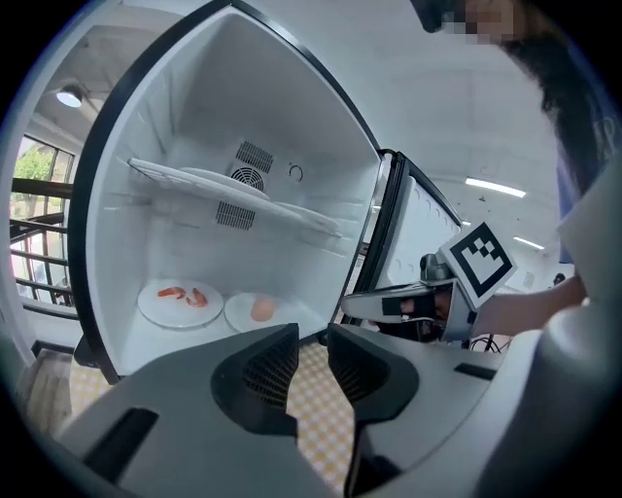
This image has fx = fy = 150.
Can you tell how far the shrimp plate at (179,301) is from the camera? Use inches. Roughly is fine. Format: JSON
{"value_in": 8}
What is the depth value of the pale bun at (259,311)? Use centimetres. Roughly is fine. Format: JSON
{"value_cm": 25}
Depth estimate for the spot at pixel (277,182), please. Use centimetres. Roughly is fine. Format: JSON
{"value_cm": 36}
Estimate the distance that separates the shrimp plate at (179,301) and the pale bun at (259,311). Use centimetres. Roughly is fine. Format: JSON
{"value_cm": 15}
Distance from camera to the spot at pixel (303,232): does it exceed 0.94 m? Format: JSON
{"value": false}
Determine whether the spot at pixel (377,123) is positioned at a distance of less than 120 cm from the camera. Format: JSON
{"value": false}
